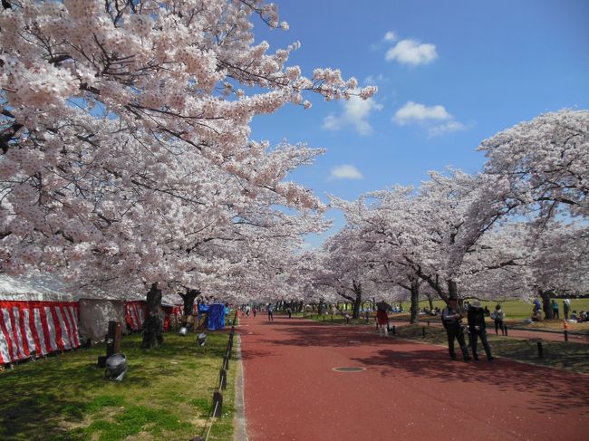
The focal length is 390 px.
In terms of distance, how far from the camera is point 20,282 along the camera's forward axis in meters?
13.2

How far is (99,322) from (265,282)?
30.3 feet

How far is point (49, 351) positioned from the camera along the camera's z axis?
13734 mm

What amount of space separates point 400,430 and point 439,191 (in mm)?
26047

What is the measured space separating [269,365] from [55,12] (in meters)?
11.9

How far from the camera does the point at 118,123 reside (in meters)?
10.5

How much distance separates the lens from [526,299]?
32.4 meters

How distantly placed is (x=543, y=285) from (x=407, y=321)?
13555 mm

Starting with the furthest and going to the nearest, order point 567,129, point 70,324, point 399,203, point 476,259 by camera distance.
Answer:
point 399,203, point 476,259, point 70,324, point 567,129

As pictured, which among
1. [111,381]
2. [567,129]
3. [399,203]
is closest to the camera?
[111,381]

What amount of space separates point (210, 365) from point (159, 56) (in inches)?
411

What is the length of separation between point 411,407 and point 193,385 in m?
5.11

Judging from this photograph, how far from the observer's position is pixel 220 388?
27.5 feet

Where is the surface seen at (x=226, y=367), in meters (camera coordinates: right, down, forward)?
(-1.78, 3.86, 10.26)

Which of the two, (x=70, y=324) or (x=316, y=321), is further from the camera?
(x=316, y=321)

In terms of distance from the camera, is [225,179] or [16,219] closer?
[16,219]

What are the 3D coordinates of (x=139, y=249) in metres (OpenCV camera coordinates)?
(-2.95, 0.55, 7.39)

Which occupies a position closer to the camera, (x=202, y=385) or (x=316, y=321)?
(x=202, y=385)

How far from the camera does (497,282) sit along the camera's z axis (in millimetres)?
30641

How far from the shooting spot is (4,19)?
4125 millimetres

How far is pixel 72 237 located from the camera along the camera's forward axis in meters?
5.88

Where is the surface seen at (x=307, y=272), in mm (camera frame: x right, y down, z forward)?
(1384, 5441, 41062)

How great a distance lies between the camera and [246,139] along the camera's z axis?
19.8ft
